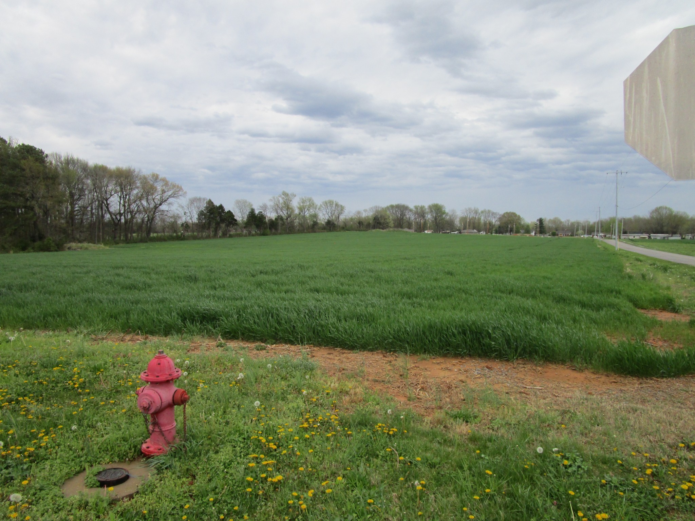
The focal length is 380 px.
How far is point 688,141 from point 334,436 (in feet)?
10.4

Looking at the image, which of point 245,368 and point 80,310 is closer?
point 245,368

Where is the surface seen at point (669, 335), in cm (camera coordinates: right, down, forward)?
(571, 134, 670)

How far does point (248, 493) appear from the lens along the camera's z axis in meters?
2.60

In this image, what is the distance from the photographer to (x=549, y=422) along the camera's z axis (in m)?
3.62

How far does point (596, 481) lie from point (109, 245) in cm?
7095

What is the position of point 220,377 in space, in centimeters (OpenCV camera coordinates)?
(-155, 143, 461)

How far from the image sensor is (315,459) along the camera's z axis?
9.67 ft

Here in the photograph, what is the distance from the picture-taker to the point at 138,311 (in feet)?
26.4

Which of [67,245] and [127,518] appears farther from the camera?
[67,245]

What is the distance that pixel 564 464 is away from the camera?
2.85 metres

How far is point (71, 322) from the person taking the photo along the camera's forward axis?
767cm

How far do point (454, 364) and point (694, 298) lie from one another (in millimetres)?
8715

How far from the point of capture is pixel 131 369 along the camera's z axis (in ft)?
15.6

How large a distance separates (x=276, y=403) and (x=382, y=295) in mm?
6253

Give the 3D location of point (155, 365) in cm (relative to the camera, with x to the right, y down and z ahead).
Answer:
(-154, 85, 303)

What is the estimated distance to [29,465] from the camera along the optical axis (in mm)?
2885

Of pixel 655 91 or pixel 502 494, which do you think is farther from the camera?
pixel 502 494

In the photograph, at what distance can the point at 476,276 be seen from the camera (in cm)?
1462

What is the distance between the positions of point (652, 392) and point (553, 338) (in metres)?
1.49

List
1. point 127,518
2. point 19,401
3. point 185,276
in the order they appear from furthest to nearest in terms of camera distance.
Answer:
1. point 185,276
2. point 19,401
3. point 127,518

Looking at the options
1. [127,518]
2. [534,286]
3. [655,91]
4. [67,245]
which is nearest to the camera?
[655,91]

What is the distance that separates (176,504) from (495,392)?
349 centimetres
